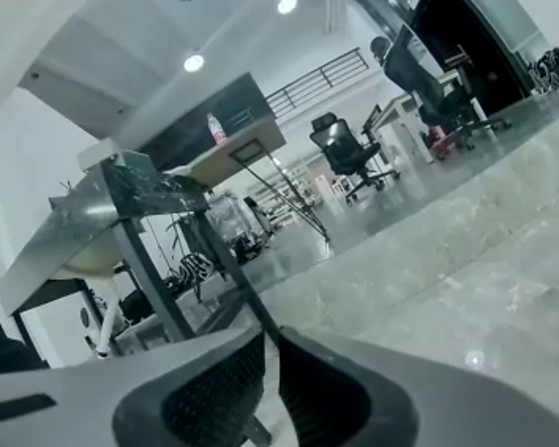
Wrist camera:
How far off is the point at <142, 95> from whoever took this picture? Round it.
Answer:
611 centimetres
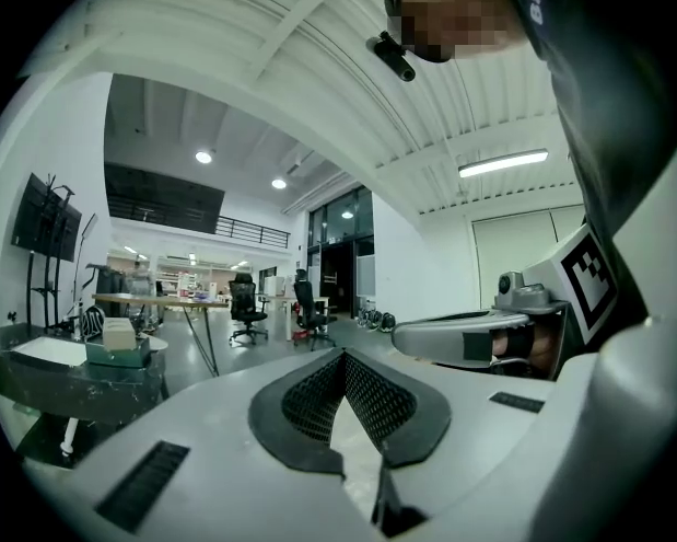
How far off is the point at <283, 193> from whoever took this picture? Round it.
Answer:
714 centimetres
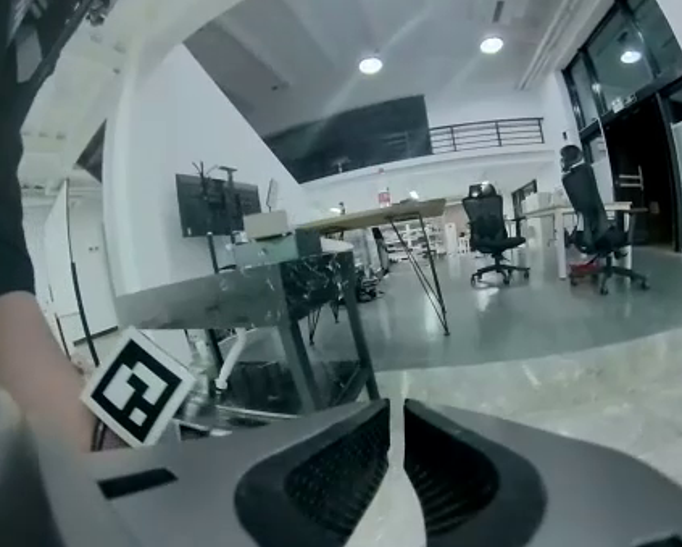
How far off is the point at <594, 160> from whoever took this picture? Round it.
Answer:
354 centimetres
